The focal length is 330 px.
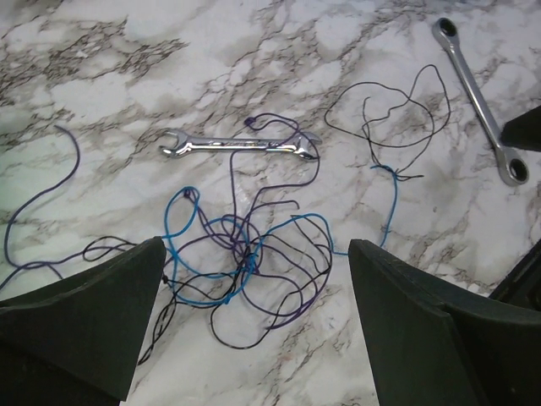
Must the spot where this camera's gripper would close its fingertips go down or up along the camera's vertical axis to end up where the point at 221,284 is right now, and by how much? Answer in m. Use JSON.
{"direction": "down", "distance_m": 0.044}

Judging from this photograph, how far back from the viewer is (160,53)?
301mm

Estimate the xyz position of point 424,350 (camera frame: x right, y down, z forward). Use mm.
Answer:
(36, 34, 78)

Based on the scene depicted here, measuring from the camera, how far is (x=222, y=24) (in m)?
0.329

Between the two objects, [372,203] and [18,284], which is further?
[372,203]

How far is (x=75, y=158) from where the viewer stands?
0.257 m

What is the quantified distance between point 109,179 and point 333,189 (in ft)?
0.649

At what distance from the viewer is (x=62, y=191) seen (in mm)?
249

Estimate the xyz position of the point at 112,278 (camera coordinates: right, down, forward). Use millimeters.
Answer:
(-48, 21, 98)

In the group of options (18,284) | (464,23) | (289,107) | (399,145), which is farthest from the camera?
(464,23)

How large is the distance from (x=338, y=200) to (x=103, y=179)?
206mm

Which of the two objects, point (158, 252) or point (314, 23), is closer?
point (158, 252)

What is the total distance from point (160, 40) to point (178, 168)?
12.7 cm

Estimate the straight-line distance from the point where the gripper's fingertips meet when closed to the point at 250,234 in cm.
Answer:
13.7

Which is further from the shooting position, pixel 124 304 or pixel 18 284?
pixel 18 284

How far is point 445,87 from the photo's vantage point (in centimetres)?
40.4

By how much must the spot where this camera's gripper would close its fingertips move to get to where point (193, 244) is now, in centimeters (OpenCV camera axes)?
(-5.8, 1.2, 11.9)

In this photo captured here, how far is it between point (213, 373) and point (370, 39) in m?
0.386

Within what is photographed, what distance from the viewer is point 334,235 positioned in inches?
12.17

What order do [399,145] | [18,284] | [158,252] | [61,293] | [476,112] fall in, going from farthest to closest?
[476,112] > [399,145] > [18,284] > [158,252] > [61,293]

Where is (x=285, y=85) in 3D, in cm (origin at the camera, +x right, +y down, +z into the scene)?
(1.3, -12.2, 33.3)

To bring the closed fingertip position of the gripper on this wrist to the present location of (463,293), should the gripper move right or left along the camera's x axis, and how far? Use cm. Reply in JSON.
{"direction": "right", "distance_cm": 5.7}

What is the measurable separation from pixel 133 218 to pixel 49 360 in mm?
200

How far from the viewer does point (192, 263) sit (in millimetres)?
265

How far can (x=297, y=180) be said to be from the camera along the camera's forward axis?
0.311m

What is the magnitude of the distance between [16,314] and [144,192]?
0.211m

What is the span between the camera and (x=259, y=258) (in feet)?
0.927
